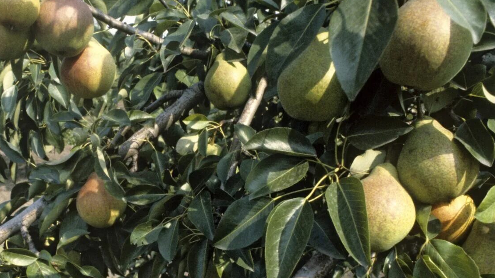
[request] Estimate how far from the lens the green leaf @ (362, 33) is. (in m)
[reply] The estimated depth of the green leaf @ (362, 33) from the camera is 0.463 m.
[request] What is the depth value of the green pear @ (425, 45)? (in m)
[reply] The camera sees the green pear @ (425, 45) at a depth of 0.505 m.
